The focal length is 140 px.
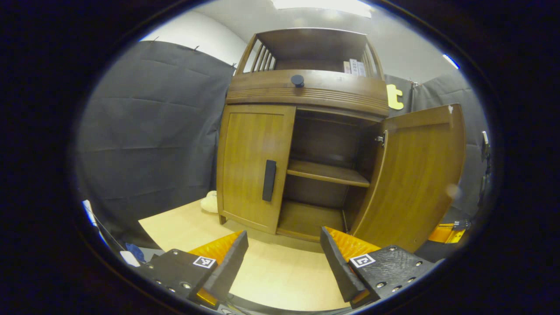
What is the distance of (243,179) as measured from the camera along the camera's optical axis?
20.69 inches

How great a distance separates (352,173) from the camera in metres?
0.563

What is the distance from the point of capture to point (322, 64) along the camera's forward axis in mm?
673

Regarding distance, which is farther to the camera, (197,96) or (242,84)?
(197,96)

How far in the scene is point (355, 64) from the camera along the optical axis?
0.501m

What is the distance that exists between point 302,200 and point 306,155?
33.0cm

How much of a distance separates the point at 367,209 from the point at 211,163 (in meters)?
1.467

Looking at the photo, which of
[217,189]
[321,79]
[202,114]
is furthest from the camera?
[202,114]

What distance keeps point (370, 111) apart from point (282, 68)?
72.2 centimetres

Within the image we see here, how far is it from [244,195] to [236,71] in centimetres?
64.8

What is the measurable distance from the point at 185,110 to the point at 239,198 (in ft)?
3.681

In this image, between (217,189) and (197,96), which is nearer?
(217,189)

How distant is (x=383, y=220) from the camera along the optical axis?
283mm

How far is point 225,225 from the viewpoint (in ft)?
2.117

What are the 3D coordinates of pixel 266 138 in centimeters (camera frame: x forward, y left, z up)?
(47.7, 4.4, 8.5)

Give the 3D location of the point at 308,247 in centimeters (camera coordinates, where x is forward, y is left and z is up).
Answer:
(57.1, -15.0, -50.3)

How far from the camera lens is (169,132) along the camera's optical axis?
0.933m

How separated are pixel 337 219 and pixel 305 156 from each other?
46.2 cm

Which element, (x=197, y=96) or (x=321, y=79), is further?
(x=197, y=96)

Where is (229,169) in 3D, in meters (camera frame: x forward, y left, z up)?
(0.538, 0.198, -0.043)

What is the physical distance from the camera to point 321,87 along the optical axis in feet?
1.282

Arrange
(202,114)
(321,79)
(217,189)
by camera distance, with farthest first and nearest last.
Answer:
(202,114) > (217,189) > (321,79)

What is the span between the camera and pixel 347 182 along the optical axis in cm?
41.5
